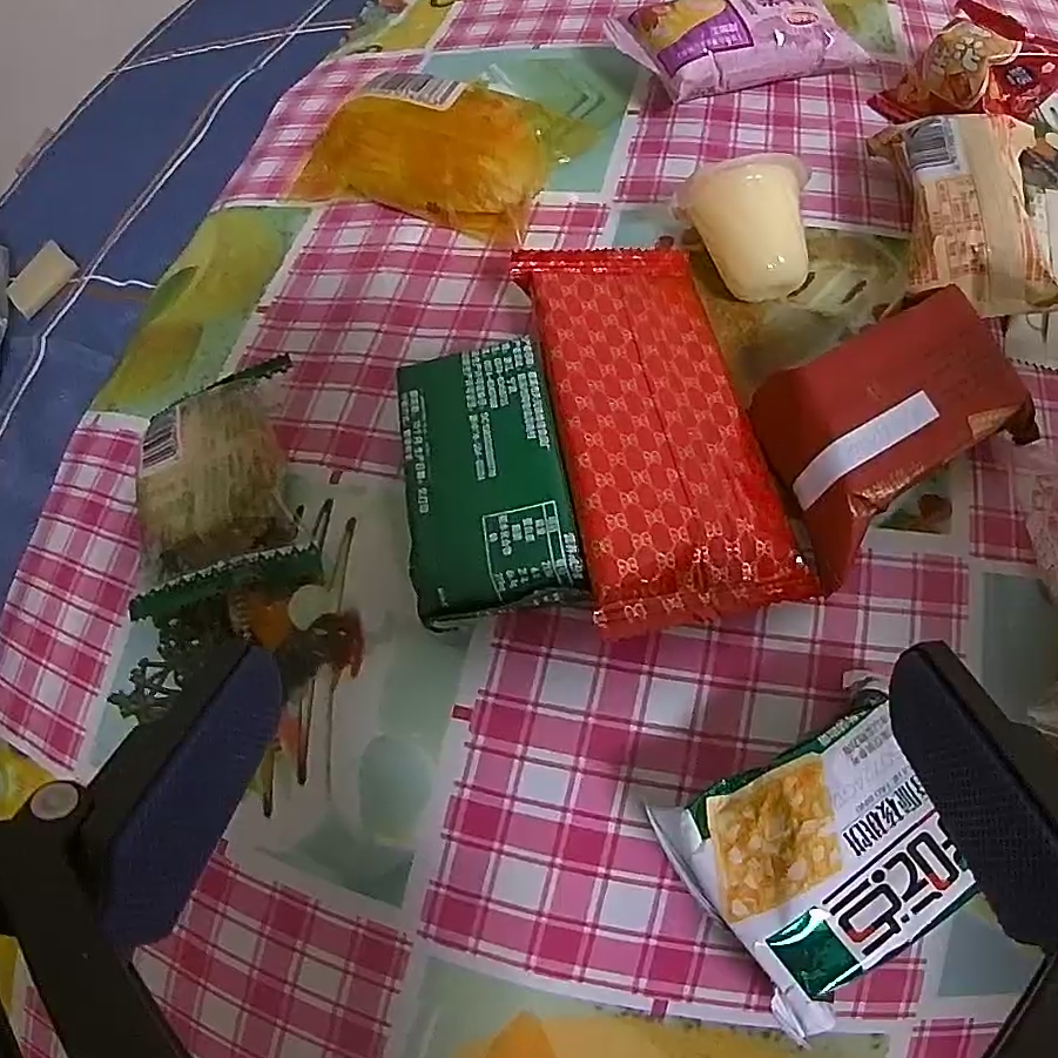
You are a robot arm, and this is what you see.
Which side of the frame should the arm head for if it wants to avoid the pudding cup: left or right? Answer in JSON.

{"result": "left"}

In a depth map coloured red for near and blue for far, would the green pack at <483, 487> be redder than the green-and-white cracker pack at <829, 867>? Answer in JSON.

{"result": "no"}

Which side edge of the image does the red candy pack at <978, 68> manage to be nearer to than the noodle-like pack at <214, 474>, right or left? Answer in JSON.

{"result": "right"}

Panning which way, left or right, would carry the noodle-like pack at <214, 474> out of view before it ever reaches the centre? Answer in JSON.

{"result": "right"}

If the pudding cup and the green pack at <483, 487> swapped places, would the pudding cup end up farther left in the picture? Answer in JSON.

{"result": "yes"}

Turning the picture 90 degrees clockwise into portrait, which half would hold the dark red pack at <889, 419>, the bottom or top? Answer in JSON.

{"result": "bottom"}

